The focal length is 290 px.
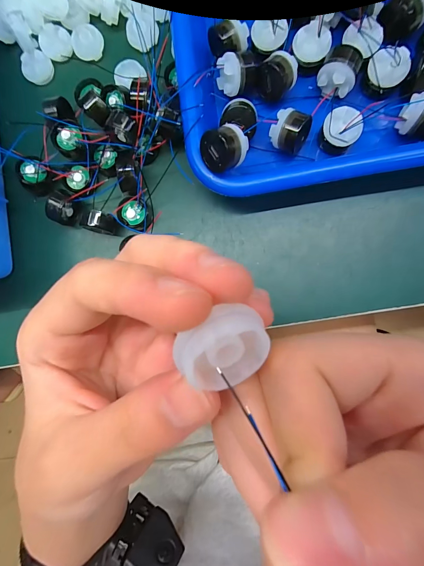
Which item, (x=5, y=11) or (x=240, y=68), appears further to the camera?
(x=5, y=11)

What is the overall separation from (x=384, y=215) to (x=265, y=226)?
73 mm

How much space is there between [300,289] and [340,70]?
126 millimetres

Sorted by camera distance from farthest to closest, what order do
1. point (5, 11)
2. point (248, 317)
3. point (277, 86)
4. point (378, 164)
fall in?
1. point (5, 11)
2. point (277, 86)
3. point (378, 164)
4. point (248, 317)

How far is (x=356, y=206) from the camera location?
0.594 ft

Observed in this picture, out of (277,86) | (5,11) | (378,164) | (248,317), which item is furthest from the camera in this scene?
(5,11)

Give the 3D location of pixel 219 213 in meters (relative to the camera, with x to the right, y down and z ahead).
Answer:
(0.005, -0.046, 0.193)

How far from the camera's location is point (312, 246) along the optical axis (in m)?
0.18

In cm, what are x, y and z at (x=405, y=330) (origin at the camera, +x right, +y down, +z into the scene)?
(57.5, 14.0, 87.2)

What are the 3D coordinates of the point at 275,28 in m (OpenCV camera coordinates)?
(0.037, -0.149, 0.173)

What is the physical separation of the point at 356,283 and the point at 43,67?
25.8 centimetres

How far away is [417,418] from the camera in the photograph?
7.3 cm

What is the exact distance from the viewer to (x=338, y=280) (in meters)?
0.18

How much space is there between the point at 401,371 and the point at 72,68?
0.873ft

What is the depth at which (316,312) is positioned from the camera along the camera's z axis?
183mm

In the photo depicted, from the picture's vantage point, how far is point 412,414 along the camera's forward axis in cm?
7.3

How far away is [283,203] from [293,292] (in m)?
0.06

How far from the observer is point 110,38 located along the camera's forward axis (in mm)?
207

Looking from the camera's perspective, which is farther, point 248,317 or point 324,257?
point 324,257

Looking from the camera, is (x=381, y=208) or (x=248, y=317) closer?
(x=248, y=317)

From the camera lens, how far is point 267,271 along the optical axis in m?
0.19

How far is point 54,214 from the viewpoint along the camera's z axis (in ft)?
0.61

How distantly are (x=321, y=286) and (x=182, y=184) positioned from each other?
0.371 feet
